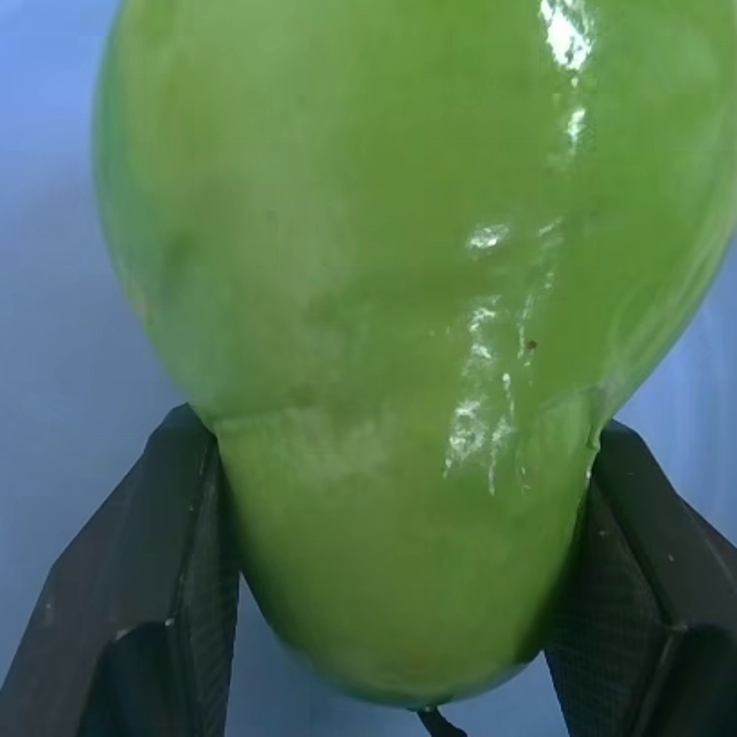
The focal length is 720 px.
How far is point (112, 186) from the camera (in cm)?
7.1
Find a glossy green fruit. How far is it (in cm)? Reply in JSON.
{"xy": [423, 164], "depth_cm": 5.9}
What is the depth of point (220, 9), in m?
0.062
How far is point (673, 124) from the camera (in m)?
0.063
